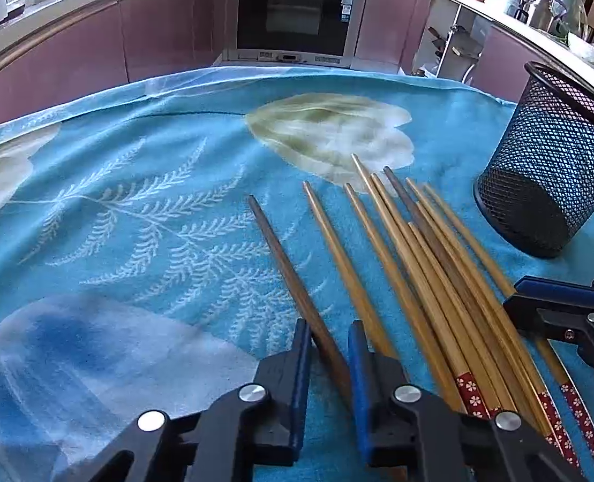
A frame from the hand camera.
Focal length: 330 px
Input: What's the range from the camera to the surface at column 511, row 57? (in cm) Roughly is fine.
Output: 83 centimetres.
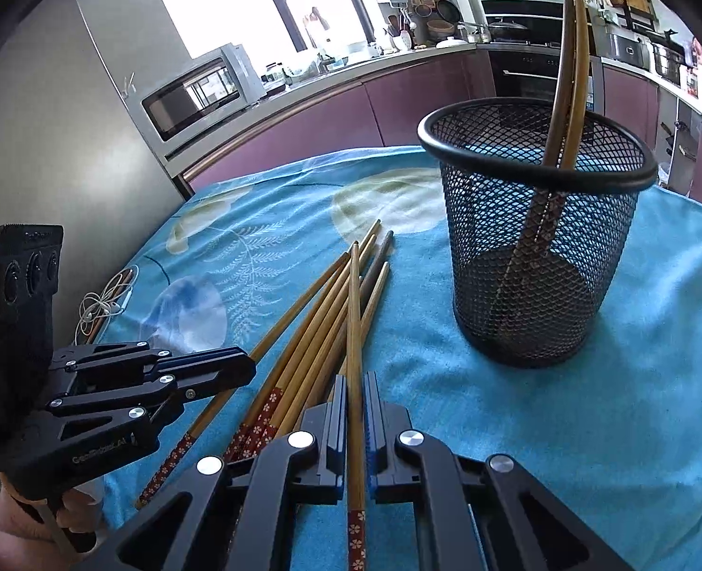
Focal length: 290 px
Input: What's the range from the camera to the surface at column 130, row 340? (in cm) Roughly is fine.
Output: 24 centimetres.
